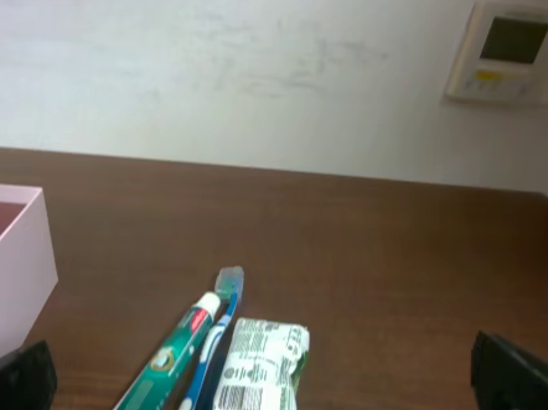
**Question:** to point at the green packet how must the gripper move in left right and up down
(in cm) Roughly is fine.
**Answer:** I'd say 0 cm right and 13 cm down.

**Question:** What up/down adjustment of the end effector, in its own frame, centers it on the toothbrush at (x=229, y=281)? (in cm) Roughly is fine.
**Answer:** Go 13 cm down.

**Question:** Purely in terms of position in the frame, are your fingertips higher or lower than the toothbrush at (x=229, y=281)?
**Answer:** In the frame, the fingertips appear lower than the toothbrush at (x=229, y=281).

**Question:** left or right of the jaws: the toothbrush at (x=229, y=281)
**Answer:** Looks like left.

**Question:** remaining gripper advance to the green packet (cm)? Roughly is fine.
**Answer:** 10 cm forward.

